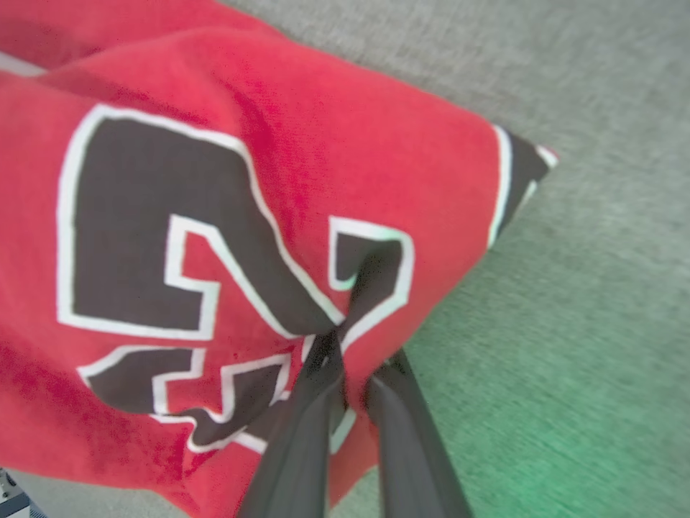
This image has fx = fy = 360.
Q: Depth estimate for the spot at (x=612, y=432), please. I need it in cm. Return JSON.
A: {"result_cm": 10}
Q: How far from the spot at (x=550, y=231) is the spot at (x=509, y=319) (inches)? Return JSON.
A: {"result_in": 1}
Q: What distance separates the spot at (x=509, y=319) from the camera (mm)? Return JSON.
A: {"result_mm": 103}
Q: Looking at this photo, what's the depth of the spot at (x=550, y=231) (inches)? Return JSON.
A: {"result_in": 4}
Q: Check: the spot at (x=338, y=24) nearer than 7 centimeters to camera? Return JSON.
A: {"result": false}
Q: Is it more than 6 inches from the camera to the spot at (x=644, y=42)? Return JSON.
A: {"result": false}
